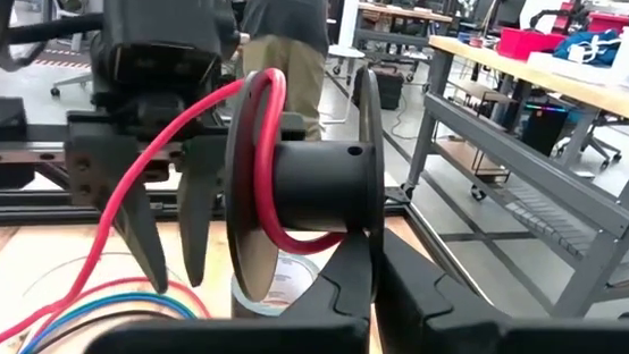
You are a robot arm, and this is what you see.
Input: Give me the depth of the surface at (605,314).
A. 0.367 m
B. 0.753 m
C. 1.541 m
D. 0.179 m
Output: C. 1.541 m
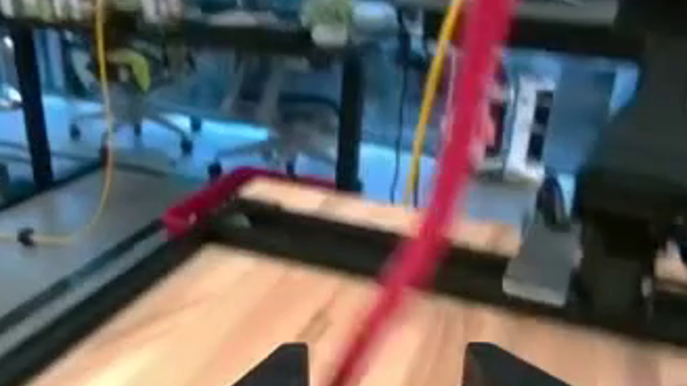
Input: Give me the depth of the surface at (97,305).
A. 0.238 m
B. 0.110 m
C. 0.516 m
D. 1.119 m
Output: C. 0.516 m
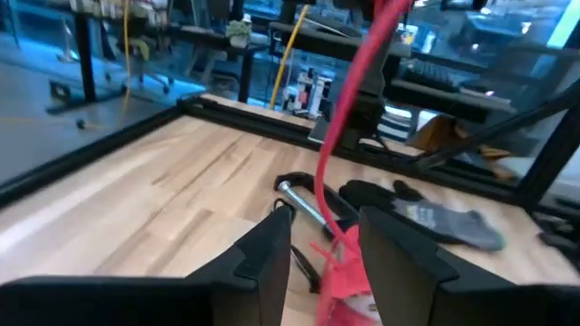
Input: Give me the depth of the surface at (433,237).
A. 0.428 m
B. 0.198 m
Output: A. 0.428 m
